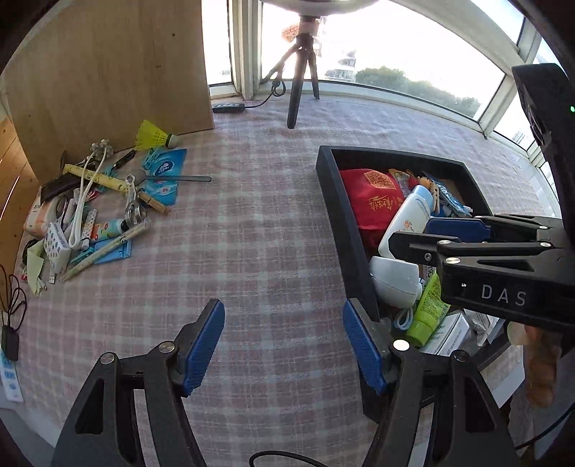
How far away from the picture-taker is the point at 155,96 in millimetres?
289

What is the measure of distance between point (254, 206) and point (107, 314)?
0.26m

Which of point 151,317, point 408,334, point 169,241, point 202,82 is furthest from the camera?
point 202,82

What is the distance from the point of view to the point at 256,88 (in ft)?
1.39

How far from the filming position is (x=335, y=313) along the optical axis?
0.799 feet

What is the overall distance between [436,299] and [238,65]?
0.55 m

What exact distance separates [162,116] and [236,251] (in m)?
0.31

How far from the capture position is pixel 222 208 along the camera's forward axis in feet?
0.97

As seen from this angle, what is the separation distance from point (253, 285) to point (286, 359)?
0.09 meters

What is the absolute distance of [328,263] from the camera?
27.0 cm

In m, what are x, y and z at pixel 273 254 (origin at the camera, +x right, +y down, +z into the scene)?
(-0.014, 0.013, 0.271)

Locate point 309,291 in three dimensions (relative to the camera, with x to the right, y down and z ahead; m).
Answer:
(0.029, 0.057, 0.253)

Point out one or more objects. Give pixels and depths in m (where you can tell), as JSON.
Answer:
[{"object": "black tripod", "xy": [298, 82], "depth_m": 0.328}, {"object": "black tray", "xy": [341, 222], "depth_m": 0.256}, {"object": "yellow shuttlecock", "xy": [152, 136], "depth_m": 0.311}, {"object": "wooden board", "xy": [107, 72]}]

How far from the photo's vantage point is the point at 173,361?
0.222ft

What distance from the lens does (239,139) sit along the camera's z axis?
0.36 meters

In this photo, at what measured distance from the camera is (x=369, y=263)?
226 mm

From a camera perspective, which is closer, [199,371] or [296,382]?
[199,371]

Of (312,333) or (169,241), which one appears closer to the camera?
(312,333)
